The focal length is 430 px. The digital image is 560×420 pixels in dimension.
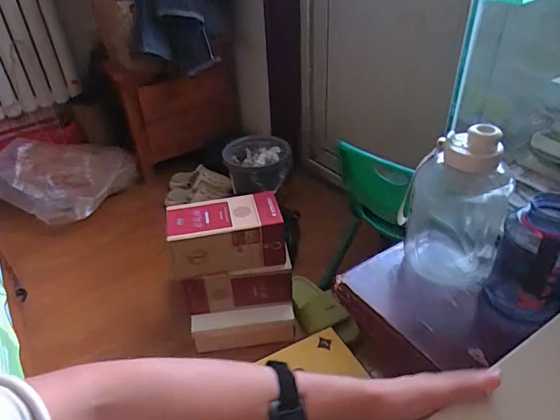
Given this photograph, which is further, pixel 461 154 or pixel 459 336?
pixel 459 336

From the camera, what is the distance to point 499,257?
61.6 cm

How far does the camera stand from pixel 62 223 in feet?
4.954

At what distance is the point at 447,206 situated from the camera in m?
0.631

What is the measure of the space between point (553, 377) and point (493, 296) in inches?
8.58

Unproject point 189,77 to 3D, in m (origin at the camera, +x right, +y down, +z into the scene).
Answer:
(-0.317, -0.464, 1.476)

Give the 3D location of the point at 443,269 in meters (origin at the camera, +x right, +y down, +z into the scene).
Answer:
(0.238, 0.087, 0.648)

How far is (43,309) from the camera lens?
139.6 centimetres

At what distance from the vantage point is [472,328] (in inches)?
25.30

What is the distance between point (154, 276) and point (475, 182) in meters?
1.122

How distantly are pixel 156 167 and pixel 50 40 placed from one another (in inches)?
23.86

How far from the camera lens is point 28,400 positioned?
26.1cm

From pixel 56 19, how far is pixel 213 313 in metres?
1.174

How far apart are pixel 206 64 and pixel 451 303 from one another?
3.808ft

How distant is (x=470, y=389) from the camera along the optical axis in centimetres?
40.2

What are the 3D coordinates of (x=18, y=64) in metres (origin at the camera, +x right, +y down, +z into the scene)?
(-0.982, -0.545, 1.539)

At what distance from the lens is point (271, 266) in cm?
107.0

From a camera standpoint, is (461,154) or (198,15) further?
(198,15)

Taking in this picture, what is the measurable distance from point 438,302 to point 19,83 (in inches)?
65.39

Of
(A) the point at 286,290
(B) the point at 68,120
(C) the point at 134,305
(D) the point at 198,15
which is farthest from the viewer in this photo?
(B) the point at 68,120

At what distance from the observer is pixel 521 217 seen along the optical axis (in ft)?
1.834

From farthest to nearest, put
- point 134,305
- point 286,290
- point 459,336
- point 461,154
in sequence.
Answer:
point 134,305, point 286,290, point 459,336, point 461,154

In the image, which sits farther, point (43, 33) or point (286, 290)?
point (43, 33)
